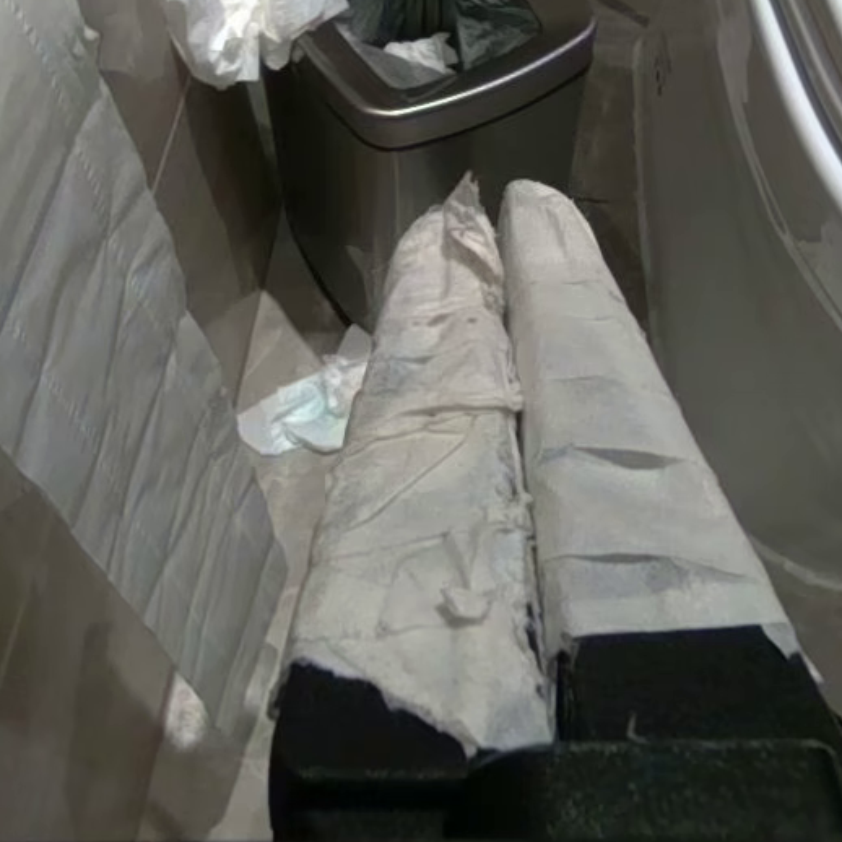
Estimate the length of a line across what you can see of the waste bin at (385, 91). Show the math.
Physical span: about 22.6 cm
Edges: (268, 111), (589, 59)
Span in the image = sqrt((589 - 268)^2 + (111 - 59)^2) = 325 px
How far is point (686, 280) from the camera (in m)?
0.773
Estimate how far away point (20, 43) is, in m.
0.242
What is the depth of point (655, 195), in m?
0.880
